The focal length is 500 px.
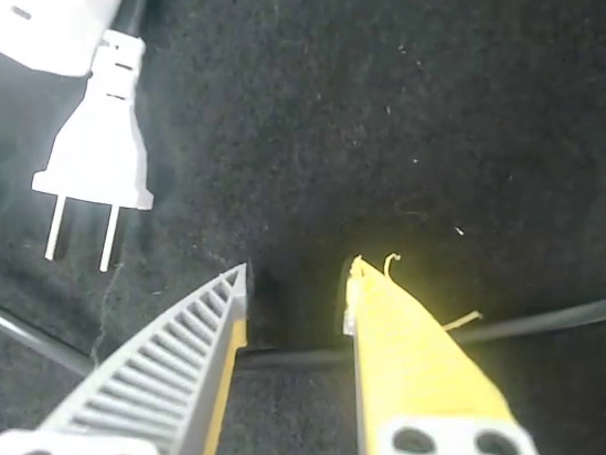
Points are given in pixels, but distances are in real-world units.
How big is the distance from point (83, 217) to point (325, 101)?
6.5cm

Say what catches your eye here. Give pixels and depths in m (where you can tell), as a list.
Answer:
- loose white two-prong plug (97, 162): 0.107 m
- thin black cable (294, 359)

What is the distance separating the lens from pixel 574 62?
113 mm

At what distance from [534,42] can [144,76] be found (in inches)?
3.51

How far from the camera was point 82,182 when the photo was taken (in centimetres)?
10.7

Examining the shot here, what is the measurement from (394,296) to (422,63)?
0.174 feet

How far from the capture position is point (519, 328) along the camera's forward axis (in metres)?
0.124

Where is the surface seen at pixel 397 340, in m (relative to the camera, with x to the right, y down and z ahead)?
(0.018, 0.021, 0.095)

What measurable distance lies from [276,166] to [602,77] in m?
0.077

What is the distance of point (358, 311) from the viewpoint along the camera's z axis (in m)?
0.109

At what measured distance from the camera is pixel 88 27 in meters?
0.102

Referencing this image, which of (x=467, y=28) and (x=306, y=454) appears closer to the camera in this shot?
(x=467, y=28)

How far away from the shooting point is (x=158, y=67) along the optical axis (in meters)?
0.115

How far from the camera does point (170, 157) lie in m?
0.119

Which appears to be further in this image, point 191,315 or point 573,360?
point 573,360

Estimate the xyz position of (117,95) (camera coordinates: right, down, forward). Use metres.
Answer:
(-0.040, -0.029, 0.109)

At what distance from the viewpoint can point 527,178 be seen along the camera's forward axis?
0.118 meters

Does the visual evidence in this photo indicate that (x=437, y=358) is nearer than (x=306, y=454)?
Yes
